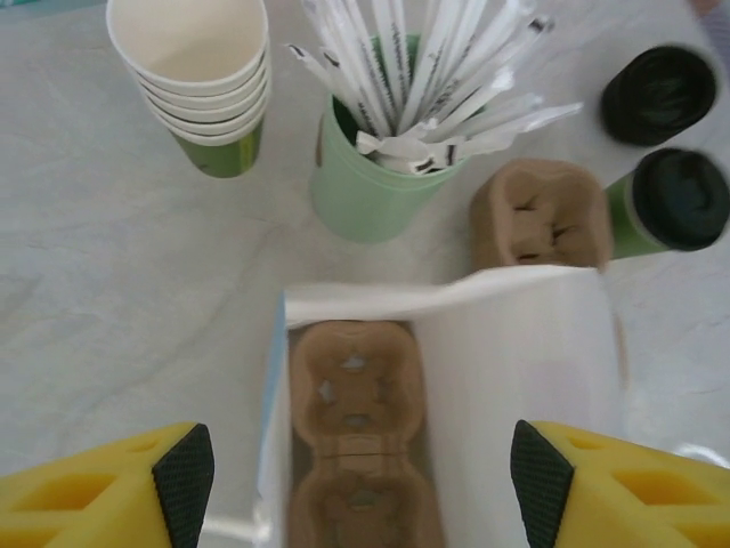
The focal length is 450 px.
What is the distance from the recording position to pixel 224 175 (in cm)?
39.6

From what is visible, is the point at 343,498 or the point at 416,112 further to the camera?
the point at 343,498

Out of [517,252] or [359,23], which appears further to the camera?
[517,252]

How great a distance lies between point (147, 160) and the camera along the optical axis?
0.406m

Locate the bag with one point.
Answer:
[508, 388]

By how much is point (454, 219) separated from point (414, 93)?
16.5cm

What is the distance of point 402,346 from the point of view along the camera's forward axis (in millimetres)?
366

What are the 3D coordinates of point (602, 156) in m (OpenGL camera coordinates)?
(0.271, 0.131, -0.492)

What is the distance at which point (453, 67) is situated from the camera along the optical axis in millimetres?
295

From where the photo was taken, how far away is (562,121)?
49.1 centimetres

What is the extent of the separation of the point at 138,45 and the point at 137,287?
0.204 metres

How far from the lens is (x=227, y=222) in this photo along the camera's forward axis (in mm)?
408

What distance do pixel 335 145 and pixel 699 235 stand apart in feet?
0.969

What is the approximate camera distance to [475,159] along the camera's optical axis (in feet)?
1.522

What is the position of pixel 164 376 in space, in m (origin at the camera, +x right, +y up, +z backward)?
(-0.163, -0.085, -0.375)

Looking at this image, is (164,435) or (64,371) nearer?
(164,435)

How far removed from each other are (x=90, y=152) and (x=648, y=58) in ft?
1.803

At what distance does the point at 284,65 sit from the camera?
0.447 meters
